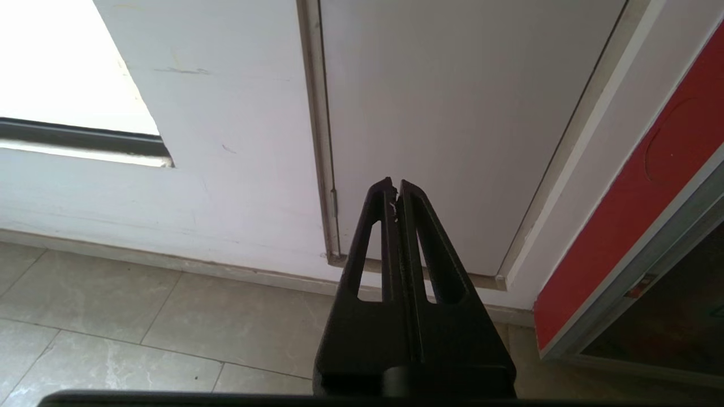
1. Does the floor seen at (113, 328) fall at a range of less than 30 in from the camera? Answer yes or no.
No
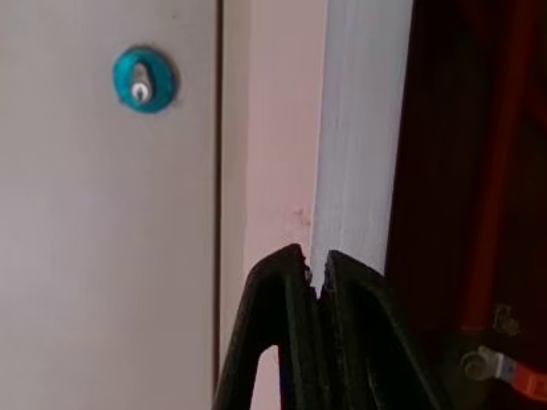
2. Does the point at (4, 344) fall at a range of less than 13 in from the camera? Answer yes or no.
No
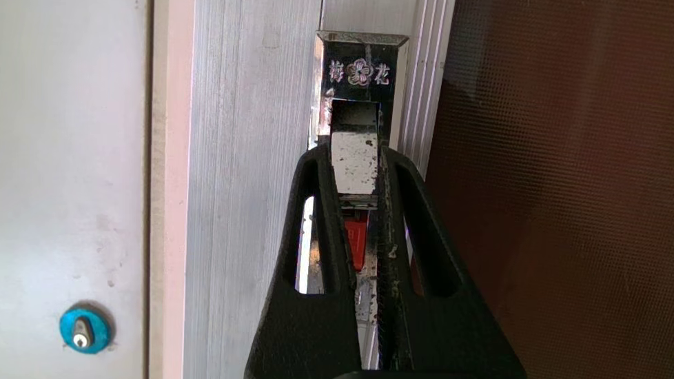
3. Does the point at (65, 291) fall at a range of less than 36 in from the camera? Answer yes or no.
Yes
